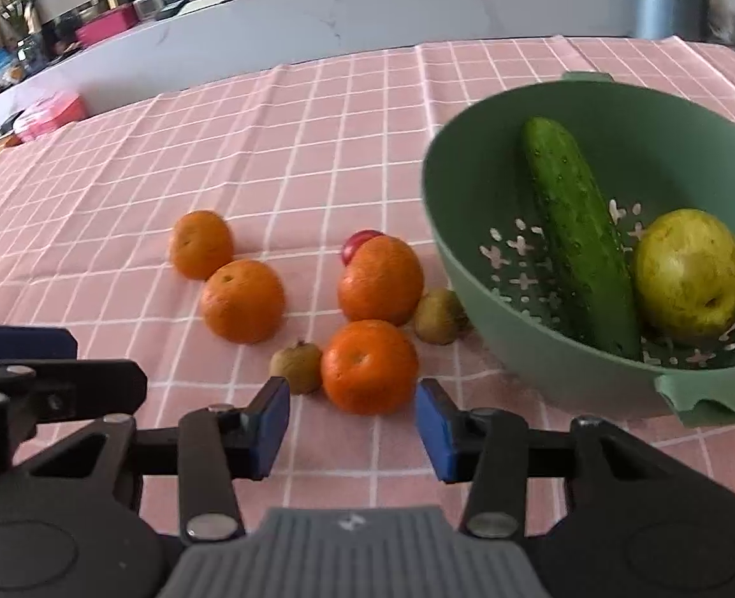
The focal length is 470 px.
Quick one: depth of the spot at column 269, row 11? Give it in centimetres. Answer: Approx. 144.2 cm.
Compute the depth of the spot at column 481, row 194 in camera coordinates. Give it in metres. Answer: Approx. 0.252 m.
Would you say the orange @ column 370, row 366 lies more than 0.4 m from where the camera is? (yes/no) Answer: No.
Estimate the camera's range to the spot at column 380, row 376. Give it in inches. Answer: Approx. 7.7 in.
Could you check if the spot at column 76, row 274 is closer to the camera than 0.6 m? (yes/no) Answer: Yes.
